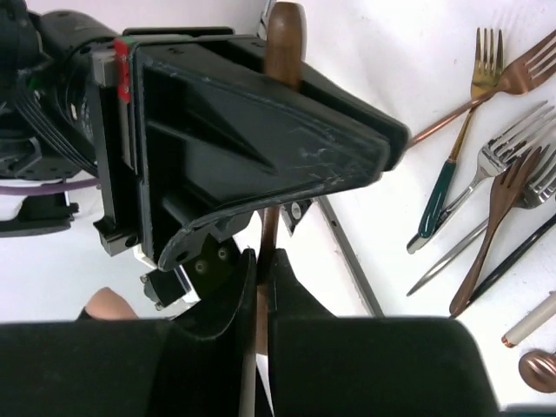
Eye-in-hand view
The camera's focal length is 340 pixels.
### Which is more close to camera, pixel x=258, y=274 or pixel x=418, y=149? Return JSON.
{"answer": "pixel x=258, y=274"}

### Which is more close to camera, pixel x=65, y=47 or pixel x=207, y=224? Return JSON.
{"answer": "pixel x=207, y=224"}

### Which is more close to camera, pixel x=162, y=391 or pixel x=203, y=105? Return JSON.
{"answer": "pixel x=162, y=391"}

### Is pixel x=282, y=100 in excess of 2.8 in from the lens? Return JSON.
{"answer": true}

### Please compute the straight-line distance between pixel x=162, y=391 and pixel x=418, y=149. Report lengths in inches. Return JSON.
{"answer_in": 14.2}

